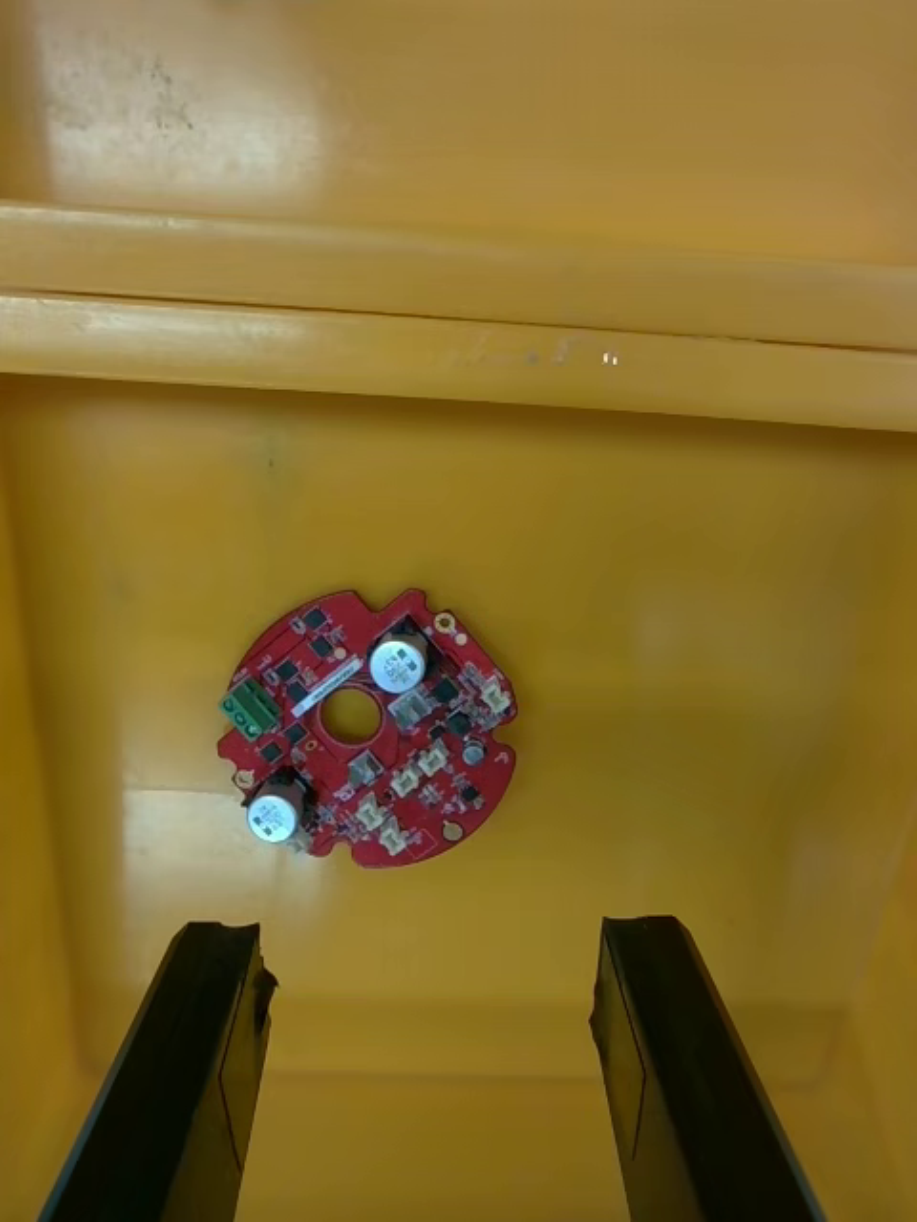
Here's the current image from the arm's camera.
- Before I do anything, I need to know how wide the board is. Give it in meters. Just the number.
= 0.083
